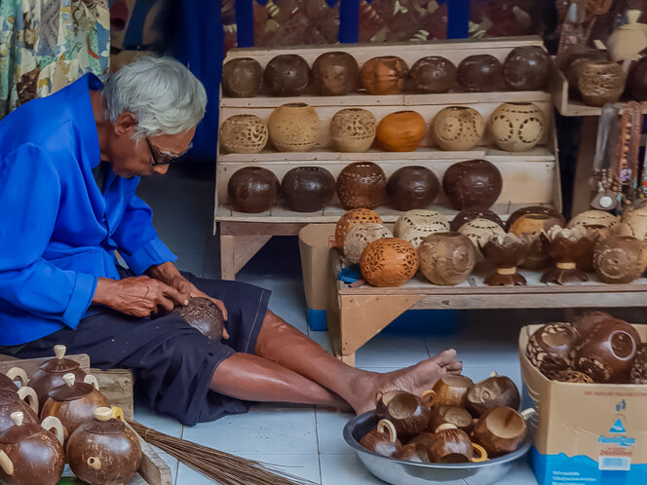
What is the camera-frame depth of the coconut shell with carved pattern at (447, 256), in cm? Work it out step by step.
Edge pixels: (418, 258), (477, 258)
True span parallel to the image plane ≈ 23.6 cm
Span in pixels = 477 − 418 = 59 px
Focal length ≈ 920 px
Depth = focal length × true span ÷ span in pixels = 920 × 23.6 ÷ 59 = 368.0 cm
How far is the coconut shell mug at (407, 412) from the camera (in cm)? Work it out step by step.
Edge pixels: (374, 413), (431, 413)
True span parallel to the image plane ≈ 18.3 cm
Span in pixels = 431 − 374 = 57 px
Depth = focal length × true span ÷ span in pixels = 920 × 18.3 ÷ 57 = 295.4 cm
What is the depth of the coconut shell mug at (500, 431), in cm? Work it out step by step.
Edge pixels: (473, 430), (528, 430)
True span parallel to the image plane ≈ 17.0 cm
Span in pixels = 528 − 473 = 55 px
Depth = focal length × true span ÷ span in pixels = 920 × 17.0 ÷ 55 = 284.4 cm
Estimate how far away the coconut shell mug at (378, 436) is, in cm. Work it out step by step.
Edge pixels: (391, 422), (365, 449)
True span parallel to the image plane ≈ 11.9 cm
Span in pixels = √((391 − 365)² + (449 − 422)²) = 37 px
Depth = focal length × true span ÷ span in pixels = 920 × 11.9 ÷ 37 = 295.9 cm
